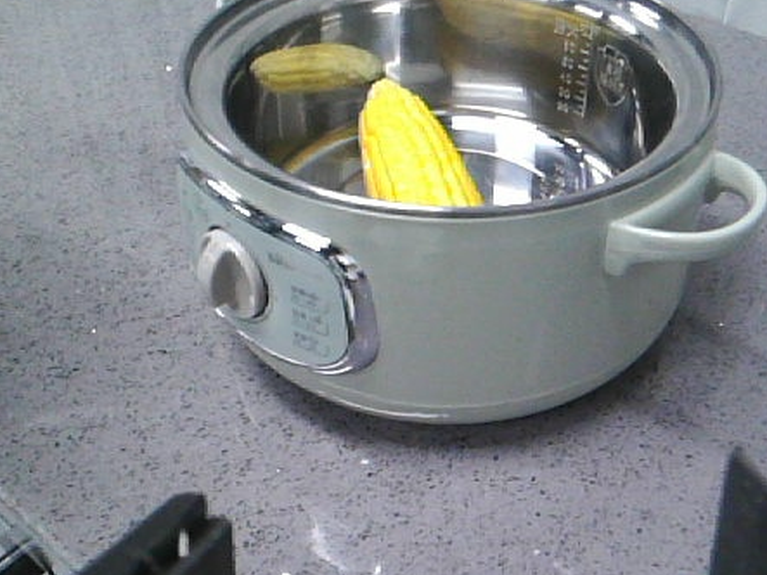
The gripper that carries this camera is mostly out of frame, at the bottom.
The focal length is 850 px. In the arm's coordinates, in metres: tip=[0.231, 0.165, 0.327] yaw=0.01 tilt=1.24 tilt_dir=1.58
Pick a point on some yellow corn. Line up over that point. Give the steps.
Yellow corn: pixel (414, 146)
Spot straight below the gripper: below the picture
Gap right in the picture ~ -0.022 m
Gap up in the picture ~ 0.298 m
Picture right, in the arm's axes = (cos(yaw), sin(yaw)) = (cos(0.01), sin(0.01)) = (1.000, 0.010)
Picture up, in the arm's axes = (-sin(yaw), cos(yaw)) = (-0.010, 1.000)
Move = gap right * picture right + gap up * picture up = -0.022 * (1.000, 0.010) + 0.298 * (-0.010, 1.000) = (-0.025, 0.298) m
Goal = tip + move = (0.231, 0.165) + (-0.025, 0.298) = (0.206, 0.463) m
Distance to move = sqrt((-0.025)**2 + 0.298**2) = 0.299 m
Lined up before moving (within 0.02 m)? 0.299 >= 0.02, so no
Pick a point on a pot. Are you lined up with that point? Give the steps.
Pot: pixel (473, 319)
Spot straight below the gripper: below the picture
Gap right in the picture ~ 0.004 m
Gap up in the picture ~ 0.185 m
Picture right, in the arm's axes = (cos(yaw), sin(yaw)) = (cos(0.01), sin(0.01)) = (1.000, 0.010)
Picture up, in the arm's axes = (-sin(yaw), cos(yaw)) = (-0.010, 1.000)
Move = gap right * picture right + gap up * picture up = 0.004 * (1.000, 0.010) + 0.185 * (-0.010, 1.000) = (0.002, 0.185) m
Goal = tip + move = (0.231, 0.165) + (0.002, 0.185) = (0.233, 0.350) m
Distance to move = sqrt(0.002**2 + 0.185**2) = 0.185 m
Lined up (within 0.02 m)? 0.185 >= 0.02, so no
